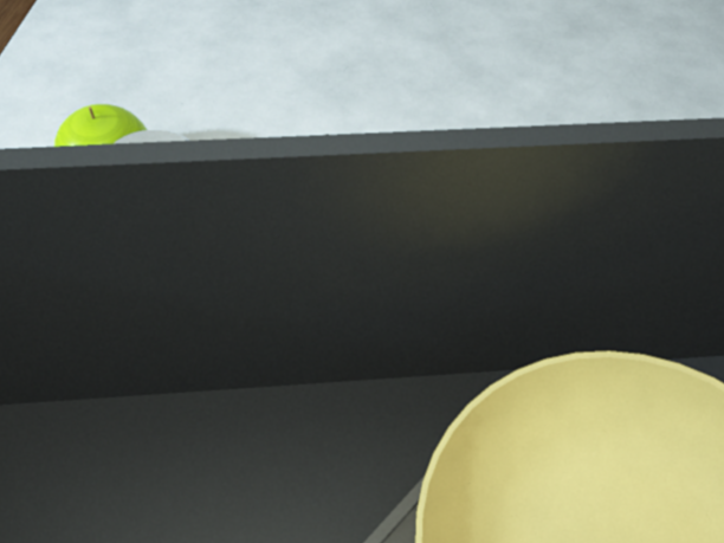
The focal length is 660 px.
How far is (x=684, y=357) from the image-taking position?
0.483 meters

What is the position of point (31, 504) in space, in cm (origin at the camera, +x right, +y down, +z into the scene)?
(-20.0, 14.1, 39.0)

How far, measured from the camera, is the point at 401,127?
0.606 meters

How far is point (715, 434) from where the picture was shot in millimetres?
320

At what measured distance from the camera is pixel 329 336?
0.399 m

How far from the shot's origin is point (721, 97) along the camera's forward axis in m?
0.659

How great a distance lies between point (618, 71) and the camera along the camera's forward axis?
673 mm

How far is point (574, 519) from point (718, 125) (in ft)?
0.649

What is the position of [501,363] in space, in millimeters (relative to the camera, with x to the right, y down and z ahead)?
(94, 63, 457)

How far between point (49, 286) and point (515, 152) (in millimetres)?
233

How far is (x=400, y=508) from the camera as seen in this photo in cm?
38.7

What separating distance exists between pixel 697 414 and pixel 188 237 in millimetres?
255

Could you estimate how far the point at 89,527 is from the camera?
0.386 metres

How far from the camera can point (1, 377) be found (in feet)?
1.293

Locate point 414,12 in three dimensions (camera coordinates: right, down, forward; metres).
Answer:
(0.056, -0.278, 0.711)

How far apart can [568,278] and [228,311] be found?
19.0 centimetres
